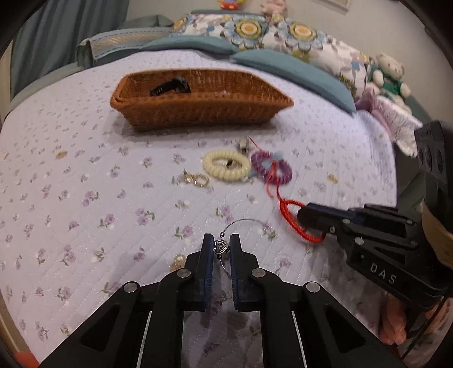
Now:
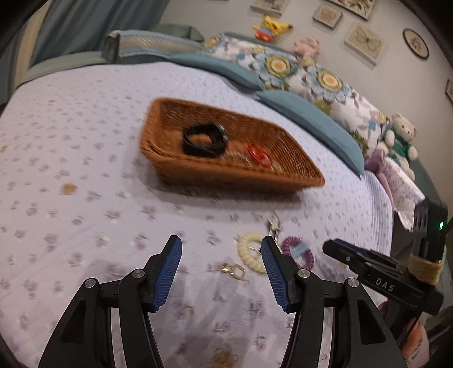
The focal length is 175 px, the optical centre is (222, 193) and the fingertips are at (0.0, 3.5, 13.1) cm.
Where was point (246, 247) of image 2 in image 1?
[211, 161]
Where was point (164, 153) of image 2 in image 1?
[125, 101]
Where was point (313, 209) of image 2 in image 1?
[292, 134]
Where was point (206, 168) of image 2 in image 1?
[163, 102]
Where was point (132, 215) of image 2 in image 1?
[109, 155]
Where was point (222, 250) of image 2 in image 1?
[187, 166]
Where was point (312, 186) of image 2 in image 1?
[282, 109]
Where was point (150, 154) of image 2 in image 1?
[115, 104]
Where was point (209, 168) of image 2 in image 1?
[166, 101]
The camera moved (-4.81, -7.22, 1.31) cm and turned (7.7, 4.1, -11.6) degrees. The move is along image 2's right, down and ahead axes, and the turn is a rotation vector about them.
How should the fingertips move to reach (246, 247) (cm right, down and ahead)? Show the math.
Same point in image 1: (211, 161)
Lens distortion: small
Without the rotation = (211, 161) rotated by (-7.7, -4.1, 11.6) degrees = (203, 182)
Shift in y = 182 − 247 = -65 px
Pixels from centre = 182 − 193 = -11 px
Depth = (focal length × move down − pixels from centre × move ahead) / shift = (175 × (-7.22) − (-11) × 1.31) / (-65) = (-1263.5 − (-14.41)) / (-65) = -1249.09 / (-65) = 19.2 cm
Right of the camera ≈ 2.7 cm
Down from the camera ≈ 6.1 cm
Offset = (right, down, depth) − fingertips = (2.7, 6.1, 19.2) − (0.0, 3.5, 13.1) = (2.7, 2.6, 6.1) cm
Between the fingers? no
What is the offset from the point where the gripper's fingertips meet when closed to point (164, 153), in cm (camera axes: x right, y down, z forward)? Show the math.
Same point in image 1: (125, 101)
Lens distortion: too large to triangulate
Depth ≈ 16.2 cm
Right of the camera ≈ -5.8 cm
Down from the camera ≈ -3.9 cm
Offset = (right, down, depth) − fingertips = (-5.8, -3.9, 16.2) − (0.0, 3.5, 13.1) = (-5.8, -7.4, 3.1) cm
Between the fingers? no
